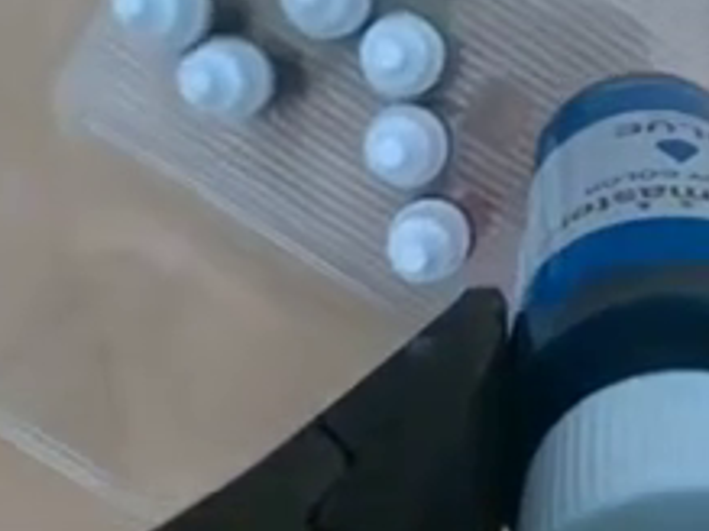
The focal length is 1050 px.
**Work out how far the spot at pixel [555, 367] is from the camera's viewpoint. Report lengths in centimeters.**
8.7 centimeters

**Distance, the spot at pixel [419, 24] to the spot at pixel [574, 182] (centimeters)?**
11.2 centimeters

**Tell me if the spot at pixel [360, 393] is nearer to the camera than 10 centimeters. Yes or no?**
yes

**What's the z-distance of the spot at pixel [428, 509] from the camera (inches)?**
2.8 inches

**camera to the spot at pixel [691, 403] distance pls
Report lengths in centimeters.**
7.7 centimeters

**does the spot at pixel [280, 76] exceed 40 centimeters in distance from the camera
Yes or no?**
no

